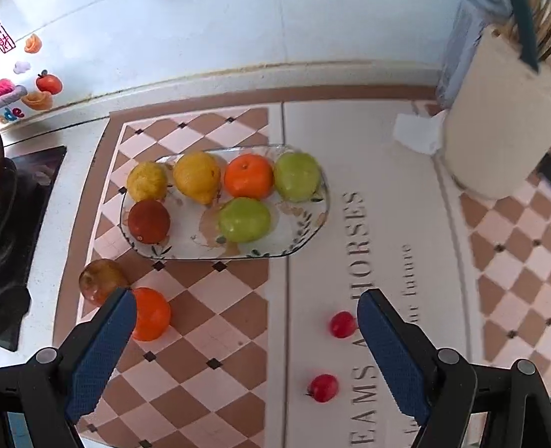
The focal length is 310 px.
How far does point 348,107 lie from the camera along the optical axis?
0.460m

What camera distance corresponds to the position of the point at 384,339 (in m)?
0.092

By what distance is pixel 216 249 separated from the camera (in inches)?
14.41

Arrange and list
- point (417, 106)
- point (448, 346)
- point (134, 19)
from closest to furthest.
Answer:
point (448, 346)
point (134, 19)
point (417, 106)

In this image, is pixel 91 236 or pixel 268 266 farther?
pixel 91 236

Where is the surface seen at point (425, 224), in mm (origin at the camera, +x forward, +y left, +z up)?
(372, -198, -2)

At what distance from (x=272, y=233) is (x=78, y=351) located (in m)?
0.313

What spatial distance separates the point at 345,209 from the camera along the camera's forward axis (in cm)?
39.0

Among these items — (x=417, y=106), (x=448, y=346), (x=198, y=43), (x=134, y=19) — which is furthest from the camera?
(x=417, y=106)

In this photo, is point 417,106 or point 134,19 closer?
point 134,19

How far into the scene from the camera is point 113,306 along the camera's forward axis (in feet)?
0.305

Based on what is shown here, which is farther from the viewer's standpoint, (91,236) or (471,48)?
(91,236)

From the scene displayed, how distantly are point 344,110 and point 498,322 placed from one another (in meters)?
0.387

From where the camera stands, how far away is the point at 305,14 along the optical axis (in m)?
0.365

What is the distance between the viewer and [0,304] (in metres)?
0.097

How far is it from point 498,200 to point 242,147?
402mm

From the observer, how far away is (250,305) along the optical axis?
35.2cm

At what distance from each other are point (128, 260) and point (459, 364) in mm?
405

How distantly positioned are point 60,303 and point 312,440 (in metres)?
0.388

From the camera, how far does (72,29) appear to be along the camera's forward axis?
0.331m

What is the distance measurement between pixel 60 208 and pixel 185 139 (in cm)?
25.1

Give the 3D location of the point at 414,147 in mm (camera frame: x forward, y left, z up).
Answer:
(414, -209, 110)

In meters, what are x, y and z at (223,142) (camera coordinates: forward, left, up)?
(0.451, 0.078, 0.123)
